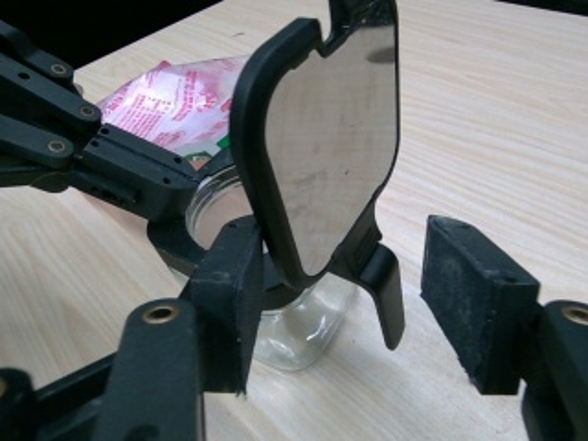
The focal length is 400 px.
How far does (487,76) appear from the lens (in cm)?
35.3

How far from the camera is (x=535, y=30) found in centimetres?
39.8

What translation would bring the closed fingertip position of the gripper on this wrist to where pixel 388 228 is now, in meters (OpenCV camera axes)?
(0.047, -0.001, 0.141)

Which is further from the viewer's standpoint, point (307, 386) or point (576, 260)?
point (576, 260)

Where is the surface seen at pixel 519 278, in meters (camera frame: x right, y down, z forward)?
(0.041, 0.010, 0.070)

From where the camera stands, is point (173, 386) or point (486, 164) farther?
point (486, 164)

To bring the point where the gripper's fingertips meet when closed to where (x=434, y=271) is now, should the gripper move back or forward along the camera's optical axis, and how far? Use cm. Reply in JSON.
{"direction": "back", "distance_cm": 1.9}

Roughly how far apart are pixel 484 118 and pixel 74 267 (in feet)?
1.055

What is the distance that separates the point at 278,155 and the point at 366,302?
0.163 metres

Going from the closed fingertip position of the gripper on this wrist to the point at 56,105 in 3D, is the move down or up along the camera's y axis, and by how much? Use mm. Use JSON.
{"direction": "up", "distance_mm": 47}

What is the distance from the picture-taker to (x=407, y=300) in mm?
218

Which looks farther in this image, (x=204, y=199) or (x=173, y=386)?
(x=204, y=199)

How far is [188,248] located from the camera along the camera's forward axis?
149 mm

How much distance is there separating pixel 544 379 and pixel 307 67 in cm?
6.9

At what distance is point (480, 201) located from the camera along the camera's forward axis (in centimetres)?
25.7

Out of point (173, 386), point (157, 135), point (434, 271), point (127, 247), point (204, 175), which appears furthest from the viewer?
point (157, 135)

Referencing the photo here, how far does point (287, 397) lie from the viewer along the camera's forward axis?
193 mm

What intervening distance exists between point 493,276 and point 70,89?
16.1cm

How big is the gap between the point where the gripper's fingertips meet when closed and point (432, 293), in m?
0.029

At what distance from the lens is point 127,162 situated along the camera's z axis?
14.2 centimetres

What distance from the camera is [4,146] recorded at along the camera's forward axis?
127 mm

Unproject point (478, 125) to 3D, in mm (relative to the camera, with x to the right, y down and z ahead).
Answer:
(146, -75, 308)

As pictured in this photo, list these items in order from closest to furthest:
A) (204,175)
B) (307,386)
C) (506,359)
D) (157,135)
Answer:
(506,359), (204,175), (307,386), (157,135)

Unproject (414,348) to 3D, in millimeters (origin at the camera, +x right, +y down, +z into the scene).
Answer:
(61, 65, 200)

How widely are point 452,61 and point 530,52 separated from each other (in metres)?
0.074

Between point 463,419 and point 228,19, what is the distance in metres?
0.517

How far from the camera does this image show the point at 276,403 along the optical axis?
0.630 ft
